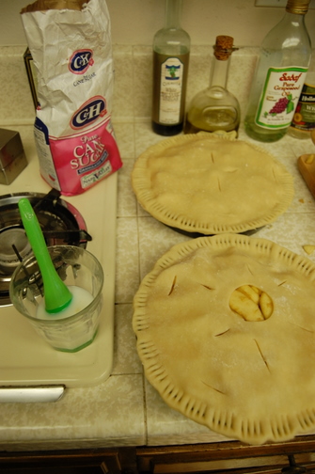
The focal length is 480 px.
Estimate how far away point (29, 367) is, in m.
0.59
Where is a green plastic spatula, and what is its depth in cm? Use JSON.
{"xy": [44, 261], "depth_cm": 56.9}
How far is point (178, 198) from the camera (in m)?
0.74
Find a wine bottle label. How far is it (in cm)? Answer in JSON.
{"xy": [171, 88], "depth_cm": 81.5}
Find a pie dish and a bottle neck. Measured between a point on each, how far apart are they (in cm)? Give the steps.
Pie dish: pixel (211, 183), depth ≈ 76.1 cm
Bottle neck: pixel (219, 72), depth ≈ 83.4 cm
Offset across the image ≈ 20.3 cm
Depth offset = 83.4 − 76.1 = 7.3 cm
Distance = √(offset across the image² + depth offset²) = √(20.3² + 7.3²) = 21.6 cm
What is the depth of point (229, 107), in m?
0.87
